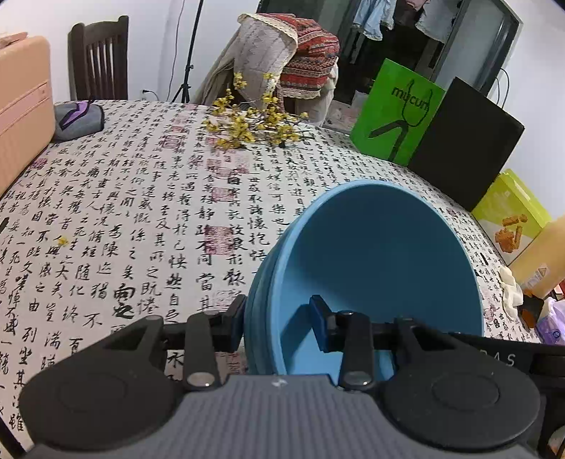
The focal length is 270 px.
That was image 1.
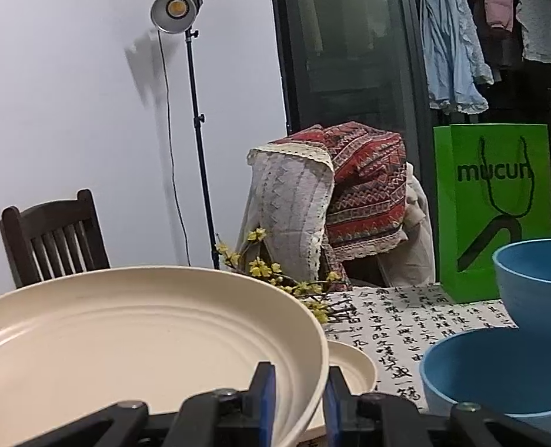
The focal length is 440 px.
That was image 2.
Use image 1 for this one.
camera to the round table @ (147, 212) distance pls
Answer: ~35.0 centimetres
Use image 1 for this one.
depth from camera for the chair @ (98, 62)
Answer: ~66.0 centimetres
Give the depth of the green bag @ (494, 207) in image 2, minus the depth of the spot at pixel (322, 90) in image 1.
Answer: -54.8 centimetres
